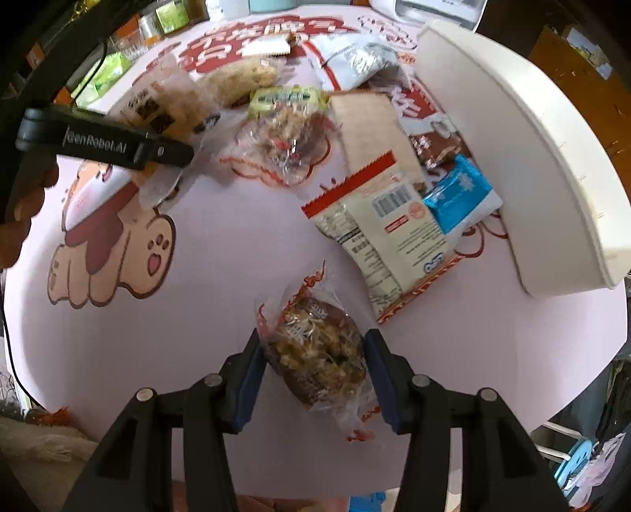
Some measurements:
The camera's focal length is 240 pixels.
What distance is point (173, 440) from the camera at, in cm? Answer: Roughly 11.6 cm.
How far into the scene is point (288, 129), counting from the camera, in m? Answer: Maybe 0.142 m.
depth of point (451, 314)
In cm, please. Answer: I'd say 13.8 cm.
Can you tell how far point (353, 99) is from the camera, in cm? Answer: 17.1 cm from the camera.
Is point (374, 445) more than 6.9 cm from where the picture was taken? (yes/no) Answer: Yes
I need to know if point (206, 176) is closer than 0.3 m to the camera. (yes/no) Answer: Yes
